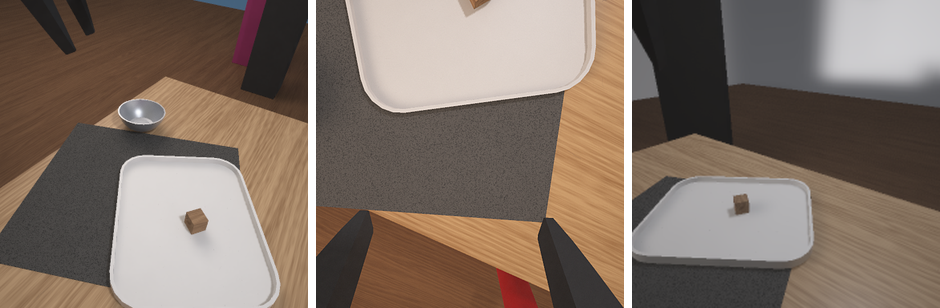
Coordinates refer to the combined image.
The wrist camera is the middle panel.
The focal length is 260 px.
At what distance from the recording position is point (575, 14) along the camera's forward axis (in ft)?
1.176

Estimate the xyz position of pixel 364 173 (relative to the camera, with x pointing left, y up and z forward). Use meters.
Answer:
(0.161, -0.030, 0.395)

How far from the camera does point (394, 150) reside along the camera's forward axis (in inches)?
15.32

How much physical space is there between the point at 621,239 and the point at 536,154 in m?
0.196

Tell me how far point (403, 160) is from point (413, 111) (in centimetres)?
7.8

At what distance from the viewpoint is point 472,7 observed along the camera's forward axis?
35.1 cm

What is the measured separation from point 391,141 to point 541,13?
271mm

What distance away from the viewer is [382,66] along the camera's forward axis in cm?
36.1

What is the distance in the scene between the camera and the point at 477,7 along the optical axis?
0.351m

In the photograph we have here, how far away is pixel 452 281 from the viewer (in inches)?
44.30

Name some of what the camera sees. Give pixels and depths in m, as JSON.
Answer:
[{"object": "tray", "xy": [469, 49], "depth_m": 0.362}]

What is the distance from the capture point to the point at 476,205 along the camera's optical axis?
0.412 m

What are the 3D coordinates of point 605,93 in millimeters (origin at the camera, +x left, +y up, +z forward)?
(-189, 85, 386)

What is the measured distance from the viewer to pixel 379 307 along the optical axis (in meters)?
1.140

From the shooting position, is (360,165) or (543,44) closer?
(543,44)

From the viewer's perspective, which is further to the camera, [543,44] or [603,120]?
[603,120]

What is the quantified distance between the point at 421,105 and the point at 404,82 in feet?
0.131
